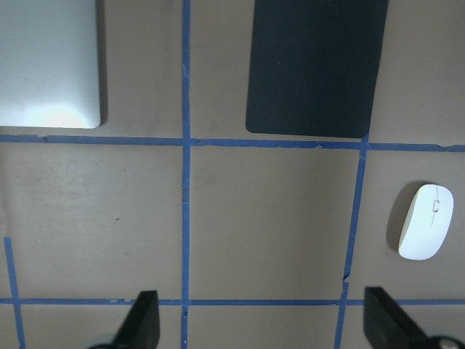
Input: Does the end effector need a leftward or rightward shift to align with the mouse?
Output: Right.
Input: Going 60 cm along the direction the fingers point: short of the mouse still? Return a boolean.
Output: False
